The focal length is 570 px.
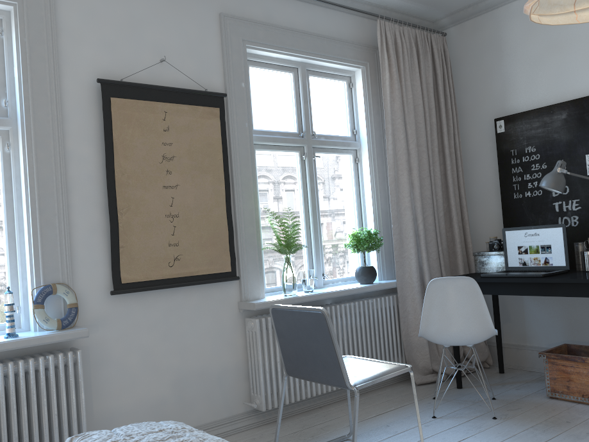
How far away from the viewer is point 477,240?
4588mm

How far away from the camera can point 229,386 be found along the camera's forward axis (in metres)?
3.37

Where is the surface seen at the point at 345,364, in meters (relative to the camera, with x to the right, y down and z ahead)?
(0.26, 0.72, 2.85)

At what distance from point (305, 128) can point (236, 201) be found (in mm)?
858

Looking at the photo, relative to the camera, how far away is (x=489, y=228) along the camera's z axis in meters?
4.50

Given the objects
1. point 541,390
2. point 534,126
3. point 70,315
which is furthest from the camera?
point 534,126

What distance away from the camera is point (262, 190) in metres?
3.78

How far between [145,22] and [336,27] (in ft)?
4.96

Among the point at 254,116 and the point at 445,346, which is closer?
the point at 445,346

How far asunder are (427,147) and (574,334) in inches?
66.1

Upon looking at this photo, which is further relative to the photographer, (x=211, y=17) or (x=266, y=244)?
(x=266, y=244)

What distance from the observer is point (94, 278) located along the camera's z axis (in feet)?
9.58

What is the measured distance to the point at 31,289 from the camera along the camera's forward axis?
2732 mm

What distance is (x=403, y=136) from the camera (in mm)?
4131

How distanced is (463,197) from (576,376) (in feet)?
5.24

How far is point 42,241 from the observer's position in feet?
9.05

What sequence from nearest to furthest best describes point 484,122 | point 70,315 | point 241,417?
point 70,315
point 241,417
point 484,122

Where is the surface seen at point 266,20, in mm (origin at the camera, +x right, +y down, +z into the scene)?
(-182, -1323, 3758)

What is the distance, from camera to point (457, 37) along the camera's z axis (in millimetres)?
4659

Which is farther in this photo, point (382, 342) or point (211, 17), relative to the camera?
point (382, 342)

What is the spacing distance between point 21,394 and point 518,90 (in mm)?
3803

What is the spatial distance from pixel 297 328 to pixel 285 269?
995mm

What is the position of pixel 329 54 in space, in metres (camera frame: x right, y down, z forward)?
(0.25, -1.18, 4.06)
